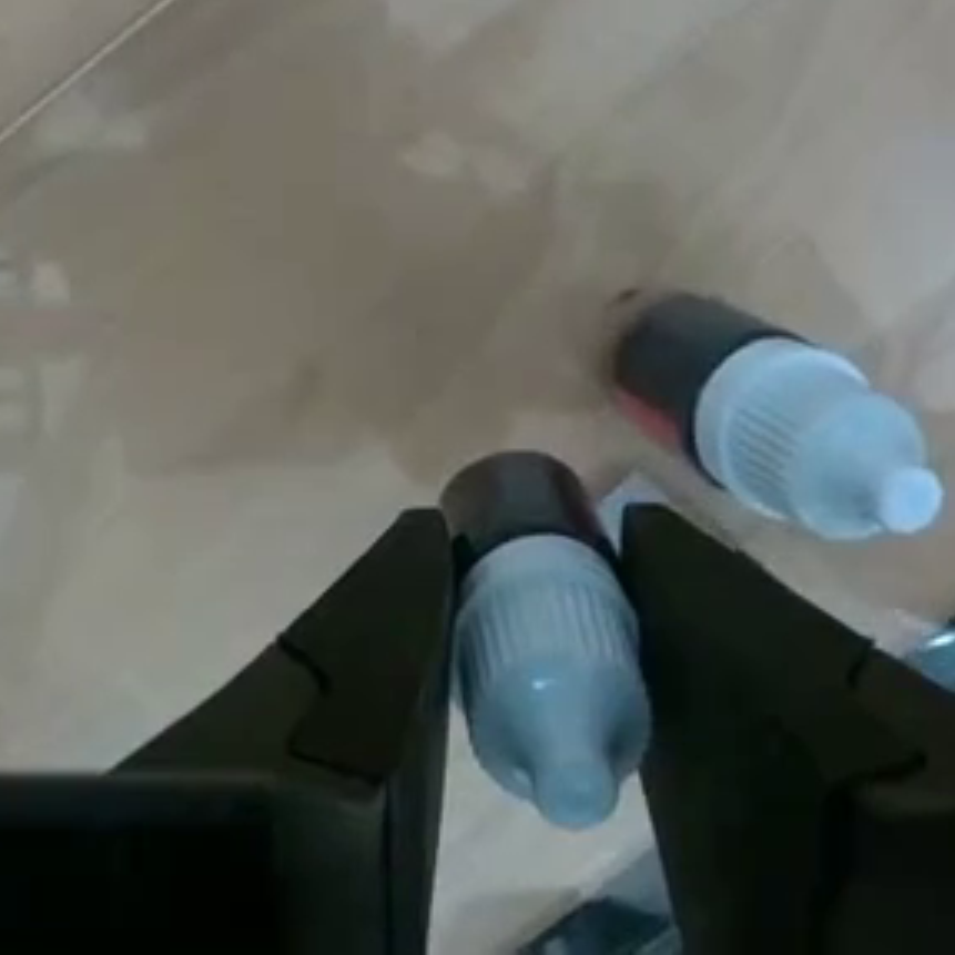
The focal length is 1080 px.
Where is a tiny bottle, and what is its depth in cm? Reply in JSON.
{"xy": [747, 400], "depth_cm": 10.6}
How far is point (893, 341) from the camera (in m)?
0.15
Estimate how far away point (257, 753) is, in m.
0.06
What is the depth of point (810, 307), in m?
0.14
